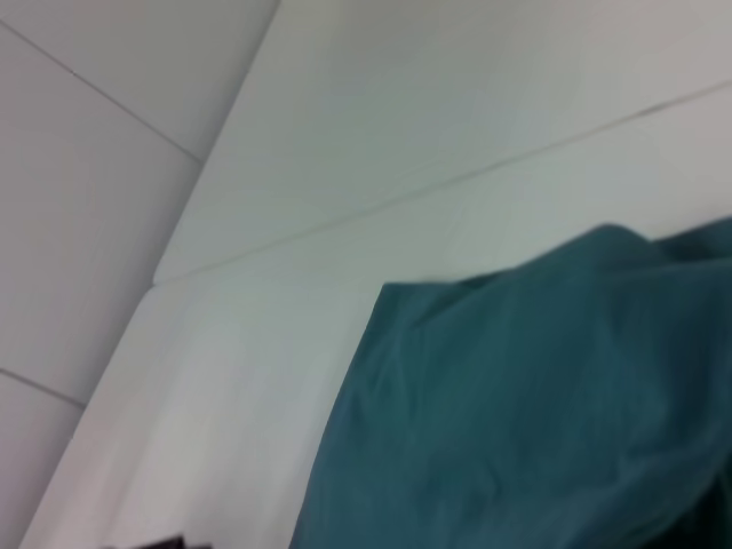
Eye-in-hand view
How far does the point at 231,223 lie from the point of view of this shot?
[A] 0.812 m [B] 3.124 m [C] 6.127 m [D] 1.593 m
[A] 0.812 m
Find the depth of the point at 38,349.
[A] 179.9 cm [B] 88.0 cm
[B] 88.0 cm
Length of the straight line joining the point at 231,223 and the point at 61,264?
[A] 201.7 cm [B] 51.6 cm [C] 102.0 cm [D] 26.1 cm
[D] 26.1 cm
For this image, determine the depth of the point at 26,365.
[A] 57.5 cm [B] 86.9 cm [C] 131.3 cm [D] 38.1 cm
[B] 86.9 cm
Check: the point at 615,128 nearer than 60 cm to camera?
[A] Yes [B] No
[A] Yes
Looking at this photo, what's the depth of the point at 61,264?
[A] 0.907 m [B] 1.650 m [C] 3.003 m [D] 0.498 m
[A] 0.907 m
